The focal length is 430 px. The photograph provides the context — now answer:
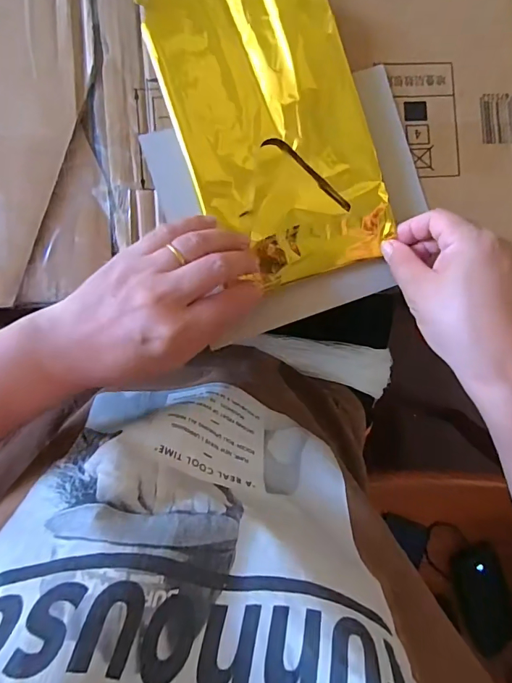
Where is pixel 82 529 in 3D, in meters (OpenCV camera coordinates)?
(-0.077, 0.082, 0.210)

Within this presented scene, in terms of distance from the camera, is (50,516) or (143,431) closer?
(50,516)

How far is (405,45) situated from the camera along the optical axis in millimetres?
299

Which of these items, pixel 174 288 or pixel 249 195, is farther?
pixel 249 195

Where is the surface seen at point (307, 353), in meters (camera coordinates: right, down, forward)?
(0.065, 0.011, 0.532)

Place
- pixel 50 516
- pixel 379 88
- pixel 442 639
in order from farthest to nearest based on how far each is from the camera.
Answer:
pixel 379 88 → pixel 442 639 → pixel 50 516

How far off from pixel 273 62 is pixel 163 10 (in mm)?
86

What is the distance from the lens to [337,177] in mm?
292

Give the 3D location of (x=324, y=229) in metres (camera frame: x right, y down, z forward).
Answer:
(0.049, -0.082, 0.297)

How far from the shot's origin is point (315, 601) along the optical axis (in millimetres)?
211

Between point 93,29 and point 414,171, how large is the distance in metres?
0.26

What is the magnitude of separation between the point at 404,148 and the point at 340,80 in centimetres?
7.2

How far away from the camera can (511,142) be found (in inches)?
12.38

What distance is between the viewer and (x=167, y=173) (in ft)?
0.98

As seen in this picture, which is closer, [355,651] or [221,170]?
[355,651]

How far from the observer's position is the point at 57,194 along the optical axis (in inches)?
11.67

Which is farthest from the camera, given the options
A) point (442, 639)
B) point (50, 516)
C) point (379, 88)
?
point (379, 88)

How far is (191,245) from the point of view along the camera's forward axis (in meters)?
0.25

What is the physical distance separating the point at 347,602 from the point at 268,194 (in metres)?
0.24

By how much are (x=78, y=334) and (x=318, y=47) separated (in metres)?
0.25

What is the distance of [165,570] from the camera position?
0.20 metres

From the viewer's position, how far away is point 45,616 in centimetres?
17.5

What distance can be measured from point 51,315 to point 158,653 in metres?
0.17
